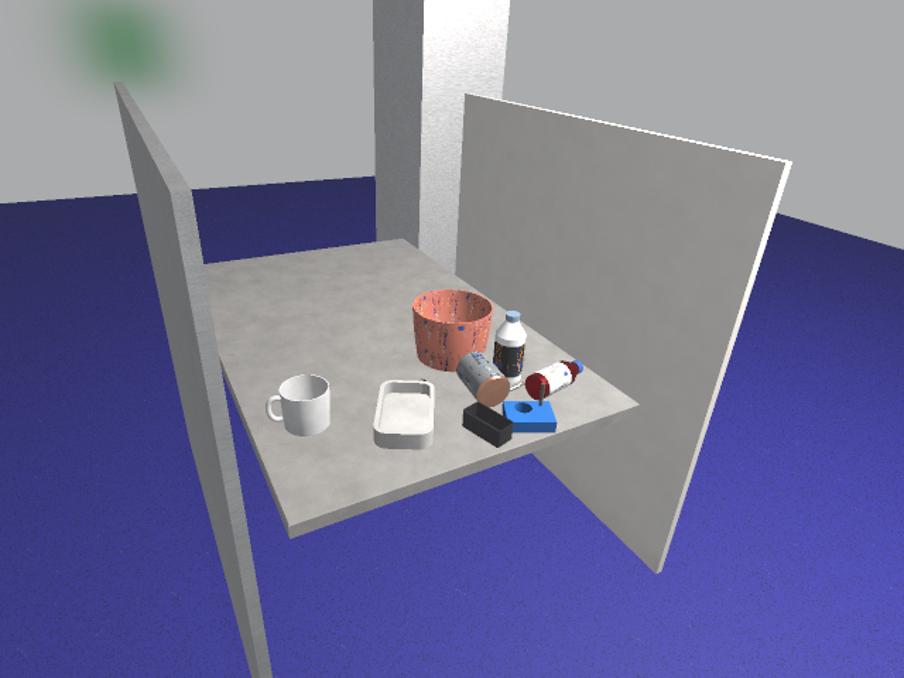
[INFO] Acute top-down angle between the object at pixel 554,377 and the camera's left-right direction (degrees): 41
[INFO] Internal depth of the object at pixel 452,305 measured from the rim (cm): 12.1
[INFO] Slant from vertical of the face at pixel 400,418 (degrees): 90
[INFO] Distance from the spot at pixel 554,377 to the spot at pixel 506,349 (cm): 11.4
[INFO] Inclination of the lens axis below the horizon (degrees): 28
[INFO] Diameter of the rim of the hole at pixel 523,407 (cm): 3.5
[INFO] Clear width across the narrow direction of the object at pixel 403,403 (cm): 9.1
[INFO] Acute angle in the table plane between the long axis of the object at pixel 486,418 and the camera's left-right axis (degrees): 44
